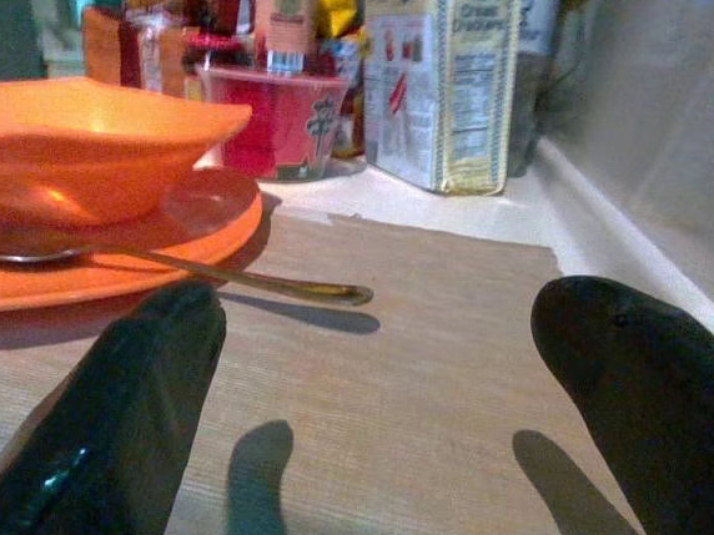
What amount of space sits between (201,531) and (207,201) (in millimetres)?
210

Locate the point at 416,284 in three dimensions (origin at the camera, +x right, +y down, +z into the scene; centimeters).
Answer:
(2.9, 0.8, 24.8)

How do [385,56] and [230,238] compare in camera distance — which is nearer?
[230,238]

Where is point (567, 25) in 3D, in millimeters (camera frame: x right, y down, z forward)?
(205, -236, 490)

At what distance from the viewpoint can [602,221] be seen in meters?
0.30

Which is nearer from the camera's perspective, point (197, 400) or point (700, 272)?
point (197, 400)

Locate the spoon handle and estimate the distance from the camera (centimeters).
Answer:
(260, 286), 20.2 centimeters

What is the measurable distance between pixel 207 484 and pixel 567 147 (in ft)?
1.37

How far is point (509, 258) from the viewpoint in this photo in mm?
295

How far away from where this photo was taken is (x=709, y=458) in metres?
0.06

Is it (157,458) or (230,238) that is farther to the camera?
(230,238)

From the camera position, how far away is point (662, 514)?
7.3cm

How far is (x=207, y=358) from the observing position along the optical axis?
0.09 metres

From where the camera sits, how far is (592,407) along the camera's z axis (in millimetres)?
89

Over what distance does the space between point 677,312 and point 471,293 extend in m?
0.17

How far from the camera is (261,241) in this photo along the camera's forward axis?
280 millimetres

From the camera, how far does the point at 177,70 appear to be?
541 mm

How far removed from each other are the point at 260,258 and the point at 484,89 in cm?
25.7
